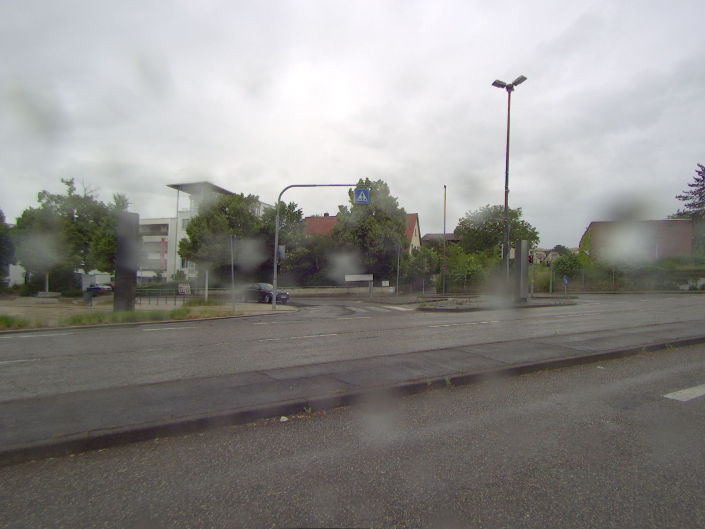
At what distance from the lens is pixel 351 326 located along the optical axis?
11.1m

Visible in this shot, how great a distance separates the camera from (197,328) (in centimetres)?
1066

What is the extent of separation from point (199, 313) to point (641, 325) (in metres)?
12.7

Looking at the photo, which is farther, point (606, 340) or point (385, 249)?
point (385, 249)

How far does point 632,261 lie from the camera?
39720 millimetres

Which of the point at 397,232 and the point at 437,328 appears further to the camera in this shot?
the point at 397,232

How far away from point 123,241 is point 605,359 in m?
21.6

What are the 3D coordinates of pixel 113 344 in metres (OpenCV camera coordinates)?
(-4.58, 1.48, 8.07)

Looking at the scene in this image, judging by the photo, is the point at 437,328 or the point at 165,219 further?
the point at 165,219

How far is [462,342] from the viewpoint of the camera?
7951 millimetres

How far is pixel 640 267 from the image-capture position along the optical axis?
3912 cm

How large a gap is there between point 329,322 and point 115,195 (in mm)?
26208

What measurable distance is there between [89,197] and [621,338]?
63.7 m

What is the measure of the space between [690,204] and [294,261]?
61789 millimetres

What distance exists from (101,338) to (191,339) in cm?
182

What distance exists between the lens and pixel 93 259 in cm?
3021

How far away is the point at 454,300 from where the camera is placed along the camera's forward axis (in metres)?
19.8

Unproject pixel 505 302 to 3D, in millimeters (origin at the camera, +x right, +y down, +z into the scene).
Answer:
(6612, 1573, 19202)

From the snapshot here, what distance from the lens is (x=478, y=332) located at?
404 inches

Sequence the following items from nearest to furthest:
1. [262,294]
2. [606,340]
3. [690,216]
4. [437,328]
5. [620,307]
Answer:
[606,340]
[437,328]
[620,307]
[262,294]
[690,216]

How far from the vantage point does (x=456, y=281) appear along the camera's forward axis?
43.6 metres

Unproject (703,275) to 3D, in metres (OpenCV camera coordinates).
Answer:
(31.07, 0.91, 40.11)

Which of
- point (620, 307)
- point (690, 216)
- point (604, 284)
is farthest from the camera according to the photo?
point (690, 216)
